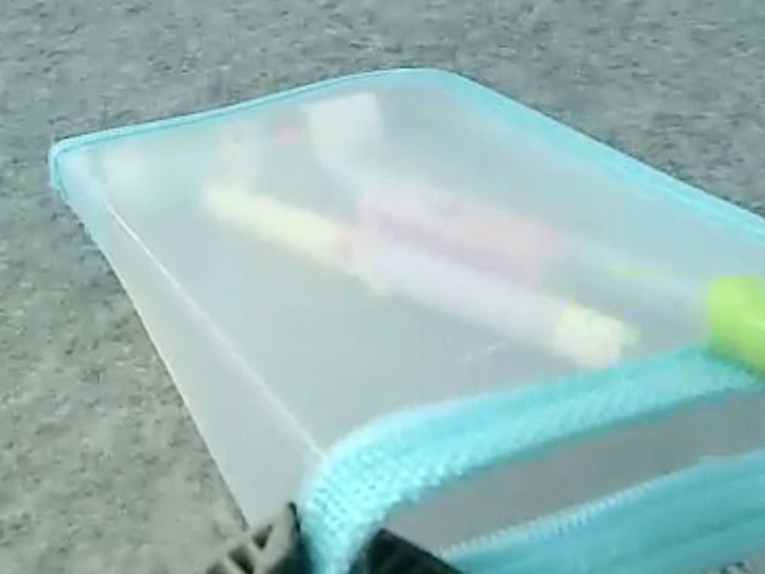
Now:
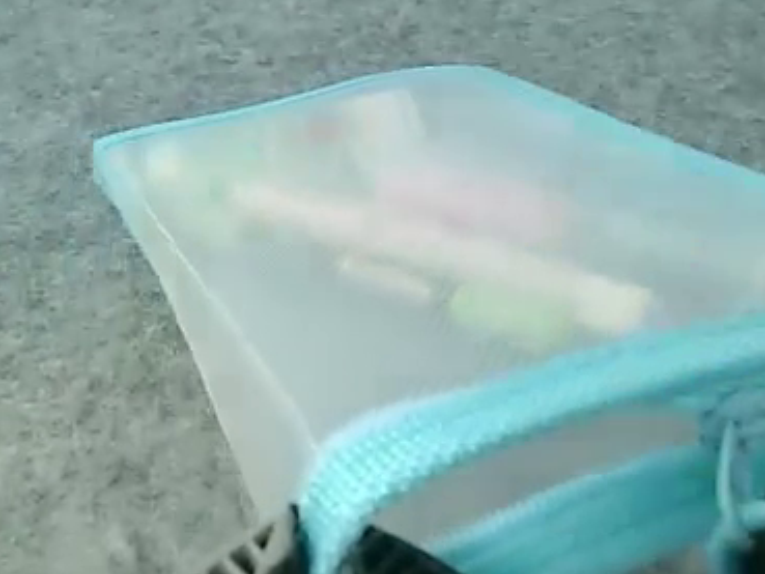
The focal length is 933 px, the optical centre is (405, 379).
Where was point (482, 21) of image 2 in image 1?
[617, 22]
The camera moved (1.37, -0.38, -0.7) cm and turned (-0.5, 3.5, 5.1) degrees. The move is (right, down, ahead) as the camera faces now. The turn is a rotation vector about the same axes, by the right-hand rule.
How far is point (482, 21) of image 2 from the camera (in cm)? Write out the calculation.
Same point in image 1: (617, 22)
Lens distortion: small
Corrected for the turn = (617, 22) rotated by (0.5, -3.5, -5.1) degrees = (526, 2)
Shift in x = 526 - 482 = 44 px
Pixels from centre = 526 - 405 = 121 px
Depth = (focal length · move right - pixels from centre · move ahead) / shift = (933 · 1.37 - 121 · (-0.7)) / 44 = (1278.21 - (-84.7)) / 44 = 1362.91 / 44 = 31.0 cm
